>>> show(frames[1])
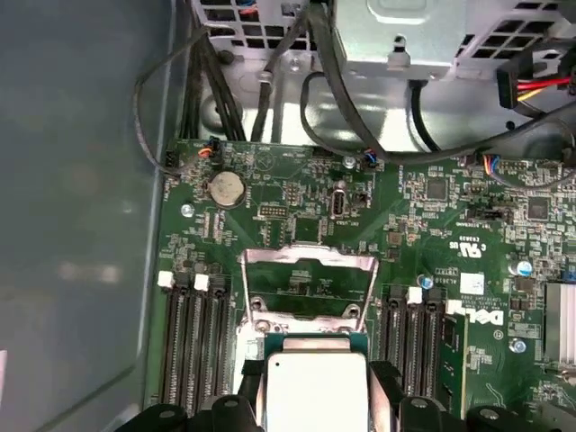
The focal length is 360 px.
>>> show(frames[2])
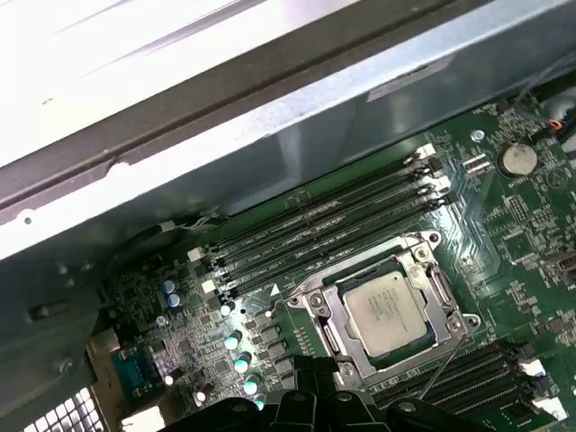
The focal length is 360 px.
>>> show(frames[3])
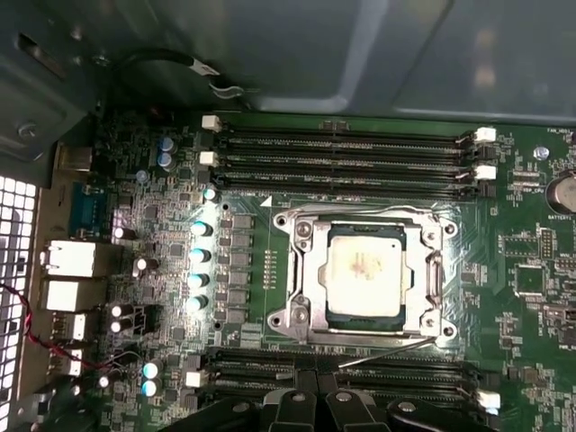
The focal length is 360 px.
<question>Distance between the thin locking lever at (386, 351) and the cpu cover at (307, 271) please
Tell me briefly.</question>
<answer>About 6.1 centimeters.</answer>
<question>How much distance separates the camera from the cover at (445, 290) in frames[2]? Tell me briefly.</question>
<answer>Somewhere near 21.1 centimeters.</answer>
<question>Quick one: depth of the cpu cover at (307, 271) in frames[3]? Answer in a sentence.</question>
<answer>It's 19.3 centimeters away.</answer>
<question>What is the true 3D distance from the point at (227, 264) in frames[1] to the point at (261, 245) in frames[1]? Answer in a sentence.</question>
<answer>They're about 2.6 centimeters apart.</answer>
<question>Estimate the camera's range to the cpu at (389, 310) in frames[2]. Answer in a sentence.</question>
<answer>It's 21.0 centimeters away.</answer>
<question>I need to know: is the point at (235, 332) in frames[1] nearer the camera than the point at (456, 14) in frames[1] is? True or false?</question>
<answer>false</answer>
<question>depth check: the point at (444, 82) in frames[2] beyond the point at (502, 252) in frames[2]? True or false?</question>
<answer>false</answer>
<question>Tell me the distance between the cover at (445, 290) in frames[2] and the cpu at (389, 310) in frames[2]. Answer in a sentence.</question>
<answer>I get 3.6 centimeters.</answer>
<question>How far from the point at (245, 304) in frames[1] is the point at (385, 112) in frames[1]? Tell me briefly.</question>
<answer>Straight line: 14.8 centimeters.</answer>
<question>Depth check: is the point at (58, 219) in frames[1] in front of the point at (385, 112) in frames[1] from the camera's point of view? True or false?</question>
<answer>true</answer>
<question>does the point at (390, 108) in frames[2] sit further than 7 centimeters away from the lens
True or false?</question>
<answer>true</answer>
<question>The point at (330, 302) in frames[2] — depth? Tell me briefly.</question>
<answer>Estimated at 21.3 centimeters.</answer>
